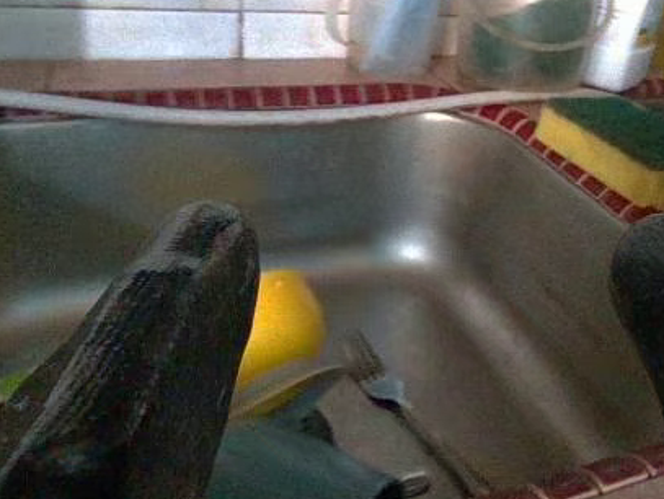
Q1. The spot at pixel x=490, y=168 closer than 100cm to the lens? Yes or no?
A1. Yes.

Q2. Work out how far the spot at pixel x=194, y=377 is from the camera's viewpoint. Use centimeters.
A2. 7.7cm.

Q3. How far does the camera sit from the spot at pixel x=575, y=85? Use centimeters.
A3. 47.6cm.

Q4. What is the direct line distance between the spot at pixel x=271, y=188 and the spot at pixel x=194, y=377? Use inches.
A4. 15.9in.

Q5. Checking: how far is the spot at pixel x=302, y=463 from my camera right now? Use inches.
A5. 12.1in.

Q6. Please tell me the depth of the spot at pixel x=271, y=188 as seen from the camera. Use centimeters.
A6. 47.4cm.

